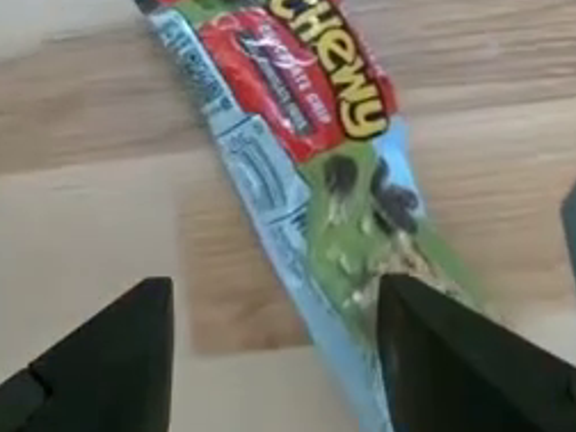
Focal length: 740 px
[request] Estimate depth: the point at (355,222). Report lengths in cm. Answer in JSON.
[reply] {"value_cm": 16.8}
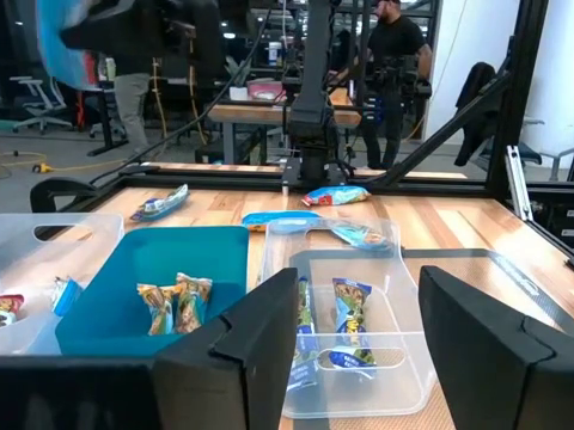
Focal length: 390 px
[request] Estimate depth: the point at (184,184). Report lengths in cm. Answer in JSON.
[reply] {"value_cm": 79.3}
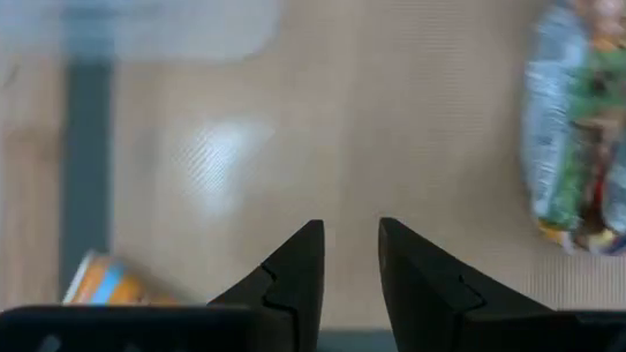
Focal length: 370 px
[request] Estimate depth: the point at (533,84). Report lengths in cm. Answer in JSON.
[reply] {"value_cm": 17.2}
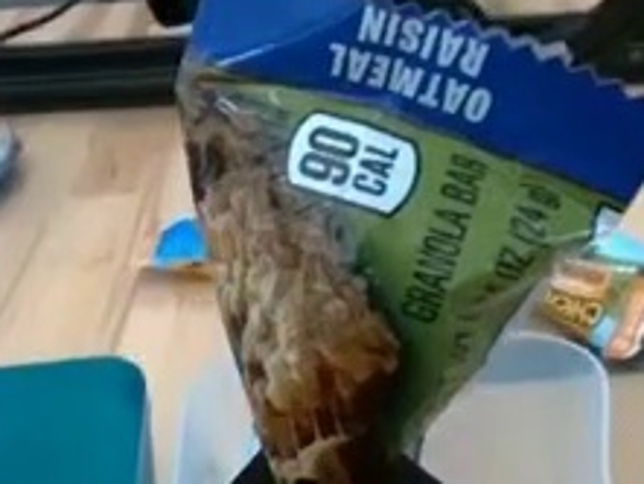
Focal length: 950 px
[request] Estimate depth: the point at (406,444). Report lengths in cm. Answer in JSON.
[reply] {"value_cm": 9.3}
